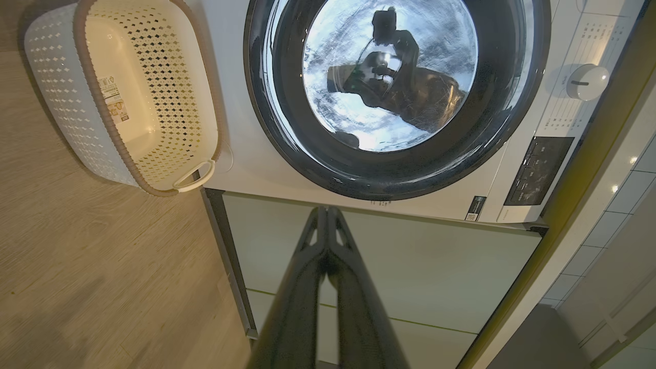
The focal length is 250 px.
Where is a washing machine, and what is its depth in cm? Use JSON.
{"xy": [411, 104], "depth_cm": 47.9}
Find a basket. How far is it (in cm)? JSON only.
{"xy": [117, 53], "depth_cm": 43.9}
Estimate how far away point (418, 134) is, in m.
0.496
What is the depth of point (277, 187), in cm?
63.0
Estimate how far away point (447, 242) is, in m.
0.600
